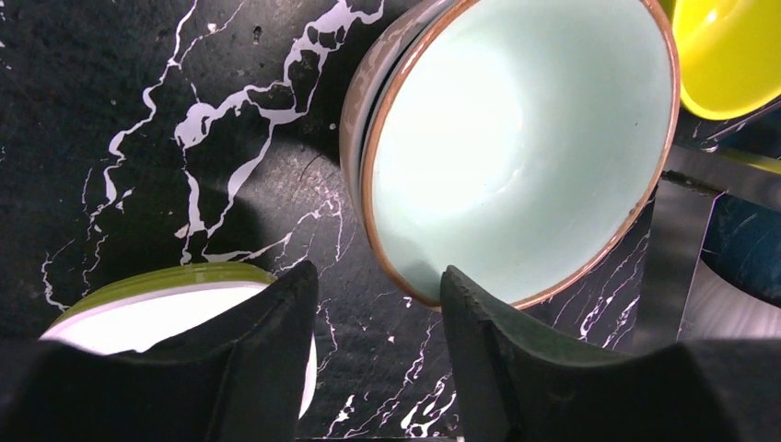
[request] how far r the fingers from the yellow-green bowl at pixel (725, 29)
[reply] 20.2 cm, roughly.
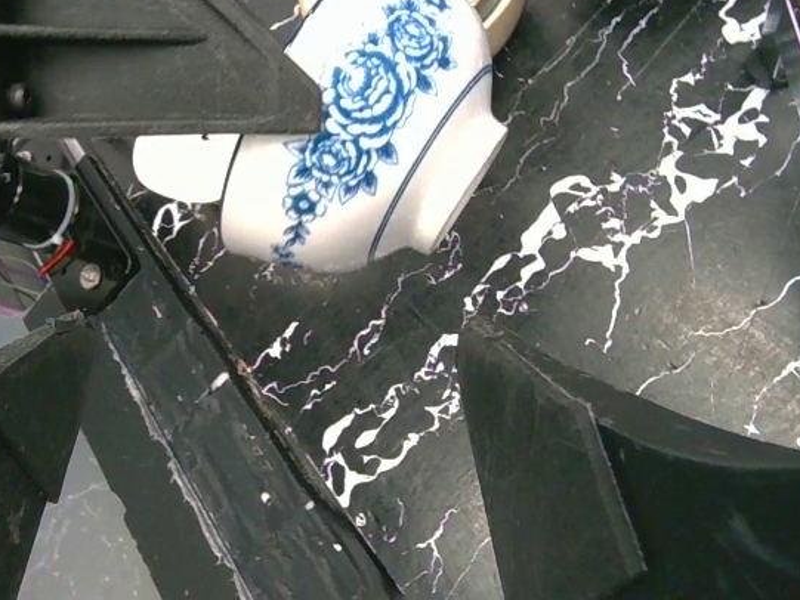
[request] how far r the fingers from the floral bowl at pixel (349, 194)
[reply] 4.7 cm, roughly.
